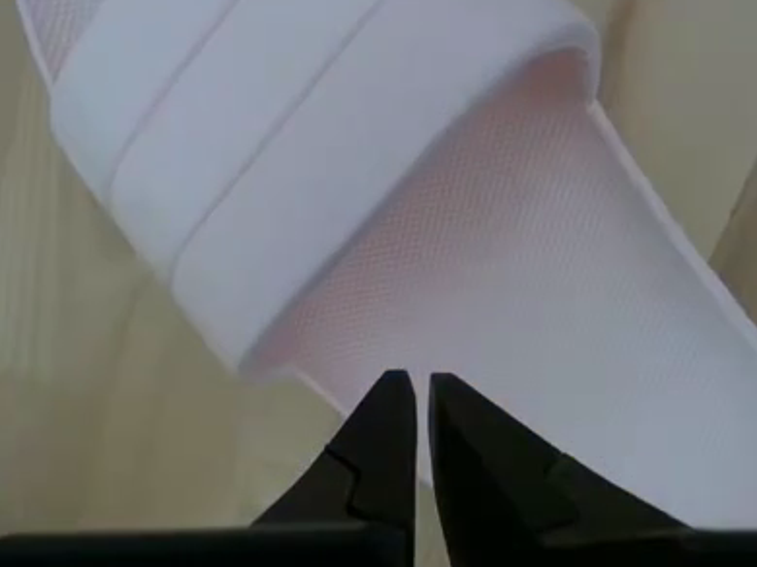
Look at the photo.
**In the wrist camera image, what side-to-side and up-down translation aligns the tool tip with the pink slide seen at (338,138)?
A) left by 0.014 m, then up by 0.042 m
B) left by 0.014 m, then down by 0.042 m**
A)

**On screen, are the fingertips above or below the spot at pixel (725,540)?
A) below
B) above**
B)

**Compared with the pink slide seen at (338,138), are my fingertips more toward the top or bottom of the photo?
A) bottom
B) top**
A)

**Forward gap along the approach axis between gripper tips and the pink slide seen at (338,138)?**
0.012 m.

